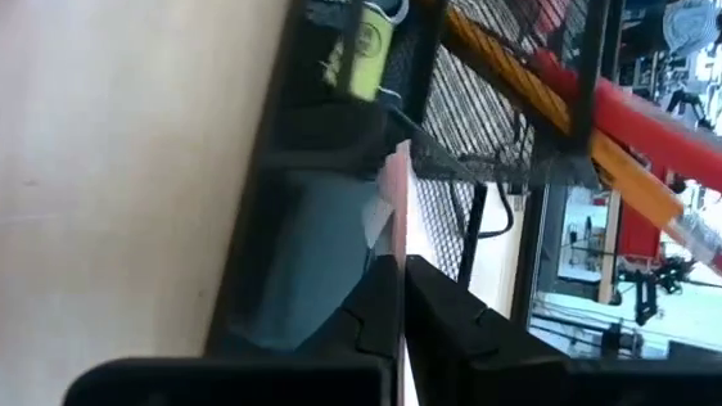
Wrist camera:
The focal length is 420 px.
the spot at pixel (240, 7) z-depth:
0.145 m
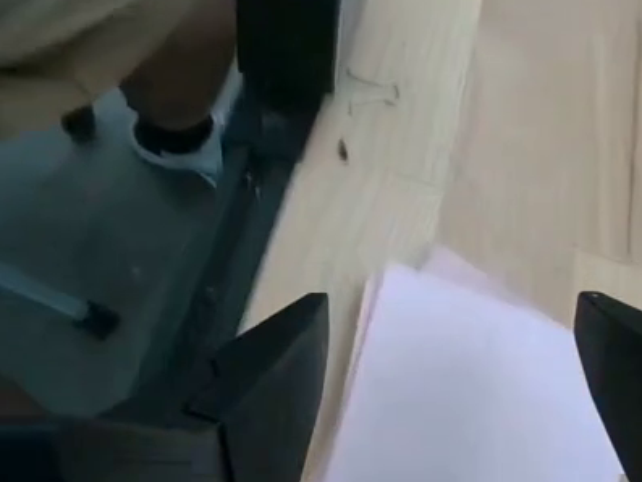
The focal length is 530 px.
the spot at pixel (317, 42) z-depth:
0.134 m
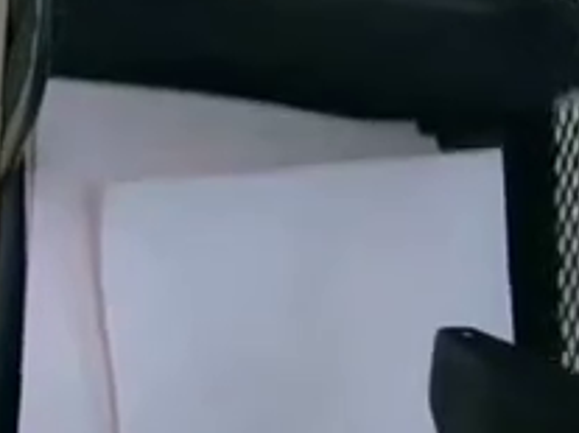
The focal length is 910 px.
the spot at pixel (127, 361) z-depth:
0.148 m
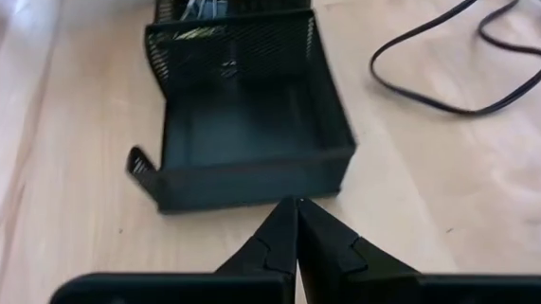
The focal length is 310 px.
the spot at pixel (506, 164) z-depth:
0.191 m
